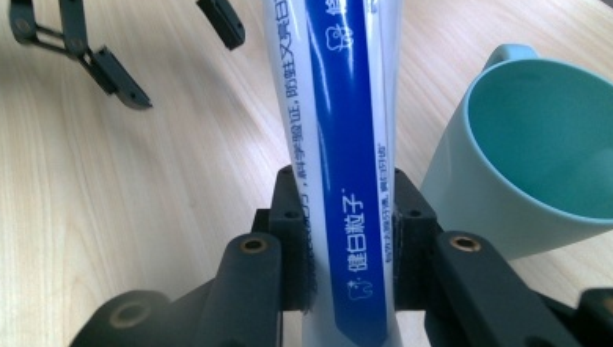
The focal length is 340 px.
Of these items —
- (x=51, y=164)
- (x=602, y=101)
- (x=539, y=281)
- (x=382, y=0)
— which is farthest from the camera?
(x=51, y=164)

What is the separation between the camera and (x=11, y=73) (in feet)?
0.982

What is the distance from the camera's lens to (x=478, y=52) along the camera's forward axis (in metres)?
0.315

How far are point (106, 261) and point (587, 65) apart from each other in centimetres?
42.4

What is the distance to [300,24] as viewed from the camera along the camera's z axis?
67 mm

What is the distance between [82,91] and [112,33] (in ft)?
0.247

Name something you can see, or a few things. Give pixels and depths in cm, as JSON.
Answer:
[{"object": "mug", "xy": [550, 149], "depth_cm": 19.7}]

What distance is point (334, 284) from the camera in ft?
0.257

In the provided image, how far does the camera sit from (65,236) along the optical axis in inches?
8.83

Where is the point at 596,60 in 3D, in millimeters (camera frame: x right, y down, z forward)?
(267, -104, 311)

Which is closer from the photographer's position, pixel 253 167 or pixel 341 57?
pixel 341 57

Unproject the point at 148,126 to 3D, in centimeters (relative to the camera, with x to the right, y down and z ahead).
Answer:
(-12.5, -3.7, 27.0)

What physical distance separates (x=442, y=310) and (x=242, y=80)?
0.861ft

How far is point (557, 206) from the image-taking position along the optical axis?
7.70 inches

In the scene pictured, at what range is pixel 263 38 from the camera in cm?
32.2

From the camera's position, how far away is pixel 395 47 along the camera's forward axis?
74mm

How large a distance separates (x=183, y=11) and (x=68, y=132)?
6.47 inches

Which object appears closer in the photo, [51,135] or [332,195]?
[332,195]
